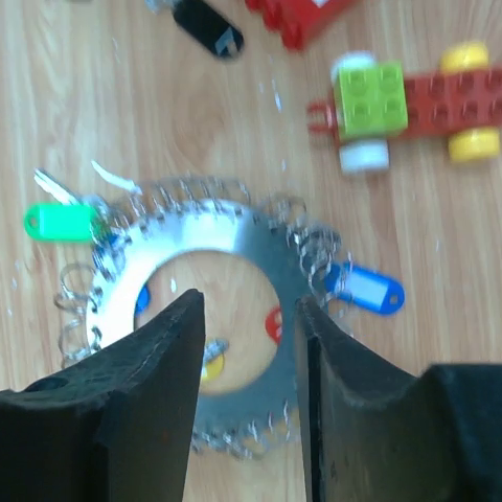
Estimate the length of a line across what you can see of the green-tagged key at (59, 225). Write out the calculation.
Actual size ≈ 2.1 cm
Edges: (59, 240), (60, 204)
Size in pixels = √((60 - 59)² + (240 - 204)²) = 36 px
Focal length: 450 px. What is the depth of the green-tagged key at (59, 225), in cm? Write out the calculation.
Depth = focal length · actual size / size in pixels = 450 · 2.1 / 36 = 26.2 cm
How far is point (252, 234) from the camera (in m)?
0.264
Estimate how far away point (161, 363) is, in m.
0.094
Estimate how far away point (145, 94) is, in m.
0.268
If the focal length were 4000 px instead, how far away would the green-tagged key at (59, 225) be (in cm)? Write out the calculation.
Depth = focal length · actual size / size in pixels = 4000 · 2.1 / 36 = 233.3 cm
